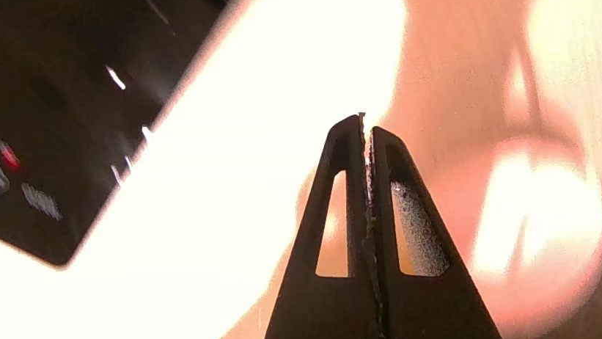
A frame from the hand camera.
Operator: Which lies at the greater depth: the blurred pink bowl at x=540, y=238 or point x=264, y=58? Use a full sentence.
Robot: In this photo, of the blurred pink bowl at x=540, y=238 and point x=264, y=58, the more distant one is the blurred pink bowl at x=540, y=238.
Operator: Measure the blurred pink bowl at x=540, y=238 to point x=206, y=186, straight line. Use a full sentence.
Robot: The vector from the blurred pink bowl at x=540, y=238 to point x=206, y=186 has a length of 10.2 inches.
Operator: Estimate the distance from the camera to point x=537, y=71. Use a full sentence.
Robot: From the lens, point x=537, y=71 is about 12.7 inches away.
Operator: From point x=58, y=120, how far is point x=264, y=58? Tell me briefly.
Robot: Straight-line distance, point x=58, y=120 to point x=264, y=58: 5.6 inches.
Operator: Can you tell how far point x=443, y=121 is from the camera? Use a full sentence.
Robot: The distance from the camera to point x=443, y=121 is 13.0 inches.
